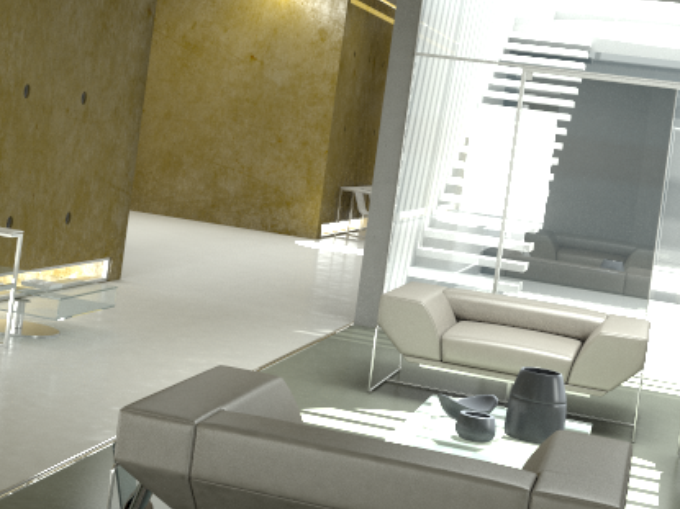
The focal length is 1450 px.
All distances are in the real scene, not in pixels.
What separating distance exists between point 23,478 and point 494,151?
6113 mm

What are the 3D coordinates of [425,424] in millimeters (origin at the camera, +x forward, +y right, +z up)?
(6762, 379, -766)

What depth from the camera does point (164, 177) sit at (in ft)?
62.5

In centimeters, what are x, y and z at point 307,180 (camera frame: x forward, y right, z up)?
(1863, -42, 95)

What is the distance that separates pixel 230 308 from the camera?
11.1 metres

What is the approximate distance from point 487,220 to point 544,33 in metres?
1.45

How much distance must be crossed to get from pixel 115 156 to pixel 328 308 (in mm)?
2151

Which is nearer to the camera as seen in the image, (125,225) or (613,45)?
(613,45)

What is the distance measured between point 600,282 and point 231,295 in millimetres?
2977

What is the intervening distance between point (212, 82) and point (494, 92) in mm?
8453

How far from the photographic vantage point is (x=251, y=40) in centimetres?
1868

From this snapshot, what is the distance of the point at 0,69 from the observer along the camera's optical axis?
9.15 metres

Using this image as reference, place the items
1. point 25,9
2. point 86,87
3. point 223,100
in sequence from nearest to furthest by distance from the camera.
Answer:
point 25,9 → point 86,87 → point 223,100

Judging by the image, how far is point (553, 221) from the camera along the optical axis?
35.6 ft

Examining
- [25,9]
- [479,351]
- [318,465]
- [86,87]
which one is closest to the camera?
[318,465]

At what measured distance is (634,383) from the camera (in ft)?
33.9

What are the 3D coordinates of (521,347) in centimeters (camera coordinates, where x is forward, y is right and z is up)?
(826, 100, -51)

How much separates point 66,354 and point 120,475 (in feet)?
10.5

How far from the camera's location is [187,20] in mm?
18850

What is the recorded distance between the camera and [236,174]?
18.8m

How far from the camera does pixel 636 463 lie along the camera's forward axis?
7.62 meters

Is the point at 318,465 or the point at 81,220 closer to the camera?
the point at 318,465

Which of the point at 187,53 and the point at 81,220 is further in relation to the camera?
the point at 187,53
